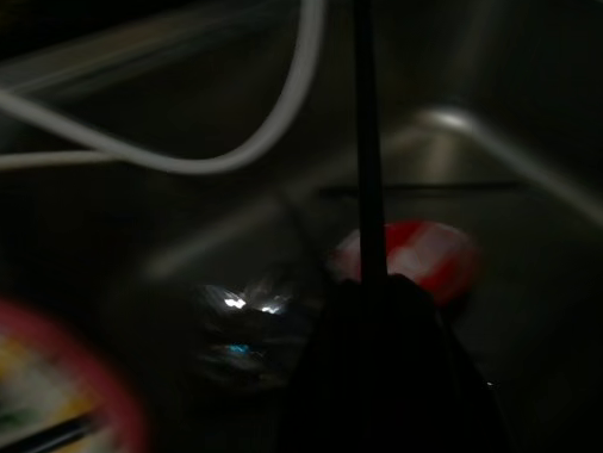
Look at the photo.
Question: which is deeper pixel x=579, y=172 or pixel x=87, y=422
Answer: Pixel x=579, y=172

Question: the depth at pixel x=8, y=120? No need to be exact. Say it as you would aloud.
Answer: Eleven inches

Question: Measure how far pixel x=87, y=422 and pixel x=155, y=39 are from each other. No need to be exact. Say it as you would aloud.
Answer: Ten inches

Question: Estimate the distance between the camera and pixel x=219, y=7. No need to be exact. Say it as you would aloud.
Answer: Fourteen inches

Question: Can you measure pixel x=222, y=388 to pixel x=579, y=172? No need to be exact. Say it as you would aloud.
Answer: Sixteen inches

Question: Report the depth value at pixel x=222, y=388. No need to be exact. Say it as you would aloud.
Answer: Fourteen inches

Question: What distance separates pixel x=198, y=376 from the camera? No need to be exact. Say it as you would aloud.
Answer: Fifteen inches

